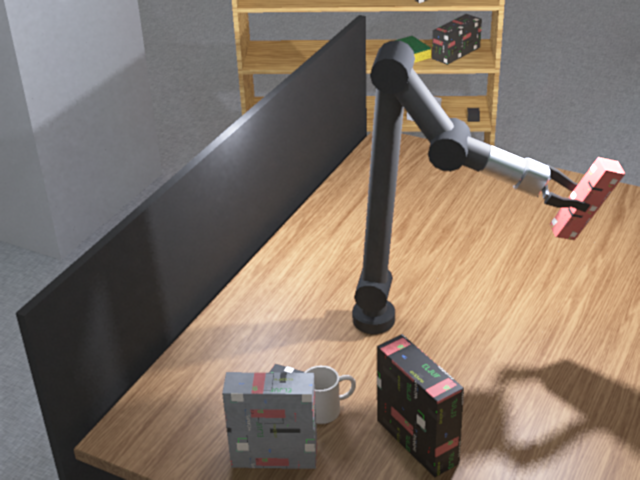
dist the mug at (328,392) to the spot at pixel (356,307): 32 centimeters
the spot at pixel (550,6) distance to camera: 513 centimeters
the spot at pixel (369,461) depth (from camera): 197 centimeters
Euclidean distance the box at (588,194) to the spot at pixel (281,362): 71 centimeters
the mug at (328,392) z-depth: 201 centimeters
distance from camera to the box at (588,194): 198 centimeters
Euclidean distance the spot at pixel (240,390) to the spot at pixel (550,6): 376 centimeters
